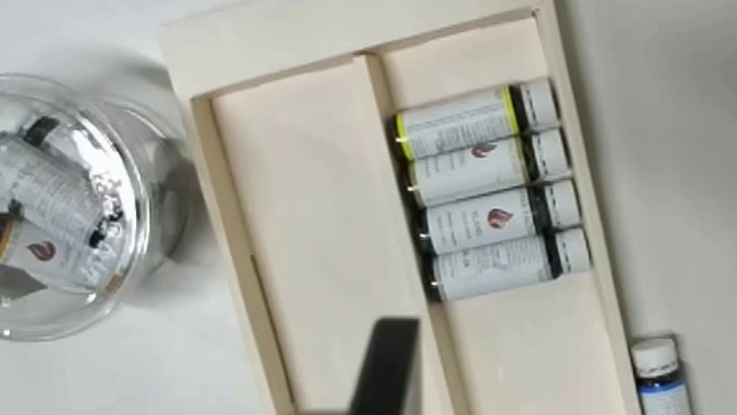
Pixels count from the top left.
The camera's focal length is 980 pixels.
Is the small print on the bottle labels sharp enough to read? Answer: No, the image is too soft for the small print to be read.
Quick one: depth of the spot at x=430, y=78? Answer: Close to 485 millimetres.
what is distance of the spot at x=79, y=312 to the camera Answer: The depth is 473 millimetres.
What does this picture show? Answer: It shows a pale wooden tray with a divider and a row of four small white-capped bottles in one compartment, with a clear round container holding more bottles to the left and another bottle at the lower right.
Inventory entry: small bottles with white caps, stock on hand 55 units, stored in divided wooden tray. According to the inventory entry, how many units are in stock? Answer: The entry lists 55 units in stock.
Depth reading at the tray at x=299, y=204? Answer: 505 millimetres or so.
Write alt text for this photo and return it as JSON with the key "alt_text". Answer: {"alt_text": "Overhead view of small white-capped bottles lined up in a divided wooden tray, beside a clear container of similar bottles"}
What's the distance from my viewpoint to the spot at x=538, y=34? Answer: 474 millimetres, roughly.
